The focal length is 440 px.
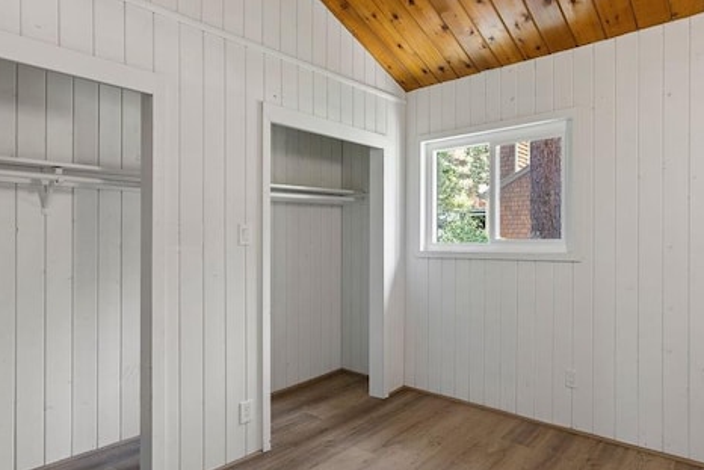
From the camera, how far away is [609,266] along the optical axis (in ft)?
8.70

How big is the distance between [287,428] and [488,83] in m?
2.87

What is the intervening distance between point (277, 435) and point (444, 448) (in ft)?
3.60

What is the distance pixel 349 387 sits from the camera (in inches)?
153

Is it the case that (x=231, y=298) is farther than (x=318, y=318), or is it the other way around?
(x=318, y=318)

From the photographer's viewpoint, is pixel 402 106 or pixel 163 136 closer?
pixel 163 136

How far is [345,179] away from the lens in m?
4.35

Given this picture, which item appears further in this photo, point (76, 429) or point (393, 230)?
point (393, 230)

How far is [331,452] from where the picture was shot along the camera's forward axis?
2720 mm

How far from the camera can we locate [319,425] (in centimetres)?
311

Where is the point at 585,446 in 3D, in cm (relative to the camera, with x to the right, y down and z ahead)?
(145, 132, 261)

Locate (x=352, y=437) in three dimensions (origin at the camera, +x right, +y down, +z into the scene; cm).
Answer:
(2, 133, 291)

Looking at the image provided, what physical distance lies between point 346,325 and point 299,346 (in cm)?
55

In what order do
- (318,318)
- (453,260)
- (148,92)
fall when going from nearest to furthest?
(148,92)
(453,260)
(318,318)

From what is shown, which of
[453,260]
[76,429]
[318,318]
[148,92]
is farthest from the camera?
[318,318]

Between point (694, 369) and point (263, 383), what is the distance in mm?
2521

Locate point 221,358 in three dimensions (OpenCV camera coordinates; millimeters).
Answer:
(-731, 708, 2606)

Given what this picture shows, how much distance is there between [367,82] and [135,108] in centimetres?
162

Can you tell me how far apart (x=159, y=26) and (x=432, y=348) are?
285 cm

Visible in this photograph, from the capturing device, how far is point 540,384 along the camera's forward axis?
2.96 metres

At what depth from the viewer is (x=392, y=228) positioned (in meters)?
3.66

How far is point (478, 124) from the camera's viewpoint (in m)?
3.31

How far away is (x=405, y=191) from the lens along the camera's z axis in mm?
3785
